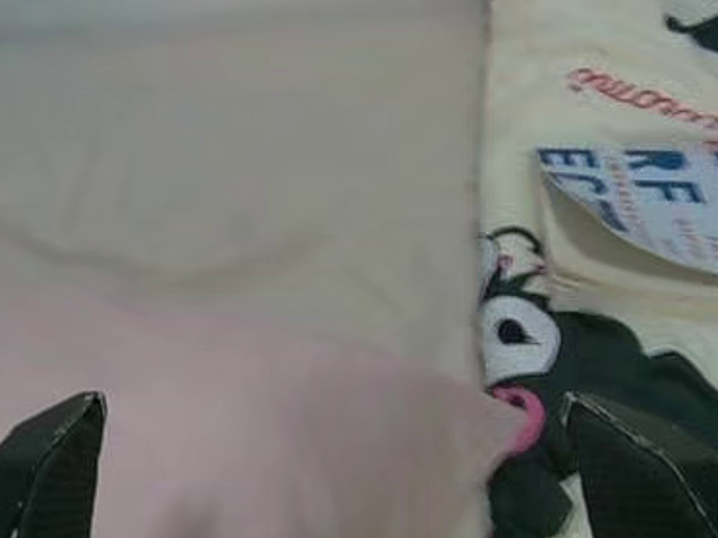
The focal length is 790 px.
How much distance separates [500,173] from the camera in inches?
22.55

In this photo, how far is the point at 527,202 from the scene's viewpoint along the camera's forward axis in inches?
21.54

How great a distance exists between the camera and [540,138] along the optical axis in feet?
1.912

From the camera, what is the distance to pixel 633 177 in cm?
54.3

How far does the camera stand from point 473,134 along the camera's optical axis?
0.649 m

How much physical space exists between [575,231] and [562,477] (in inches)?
6.59

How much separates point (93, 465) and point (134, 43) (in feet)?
2.584

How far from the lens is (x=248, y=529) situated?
196 millimetres

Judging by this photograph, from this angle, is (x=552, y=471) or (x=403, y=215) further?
(x=403, y=215)

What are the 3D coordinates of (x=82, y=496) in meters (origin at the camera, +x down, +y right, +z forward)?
(0.029, -0.036, 0.096)

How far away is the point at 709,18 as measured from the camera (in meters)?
0.652

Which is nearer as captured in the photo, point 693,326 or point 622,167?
point 693,326

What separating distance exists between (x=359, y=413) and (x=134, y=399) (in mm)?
70

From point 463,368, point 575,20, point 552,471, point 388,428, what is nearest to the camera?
point 388,428

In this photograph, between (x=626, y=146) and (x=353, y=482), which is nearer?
(x=353, y=482)

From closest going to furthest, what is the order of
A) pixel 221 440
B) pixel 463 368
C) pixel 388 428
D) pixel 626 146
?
pixel 221 440
pixel 388 428
pixel 463 368
pixel 626 146

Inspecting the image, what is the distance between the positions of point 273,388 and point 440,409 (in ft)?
0.257

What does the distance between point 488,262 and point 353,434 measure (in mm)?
304

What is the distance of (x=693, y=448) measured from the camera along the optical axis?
9.3 centimetres

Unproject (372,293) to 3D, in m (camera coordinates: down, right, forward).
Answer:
(0.017, 0.008, 0.540)

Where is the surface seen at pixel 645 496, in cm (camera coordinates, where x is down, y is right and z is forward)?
(2.6, 3.3, 9.4)

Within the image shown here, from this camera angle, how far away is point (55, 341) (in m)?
0.219

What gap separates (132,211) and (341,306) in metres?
0.207
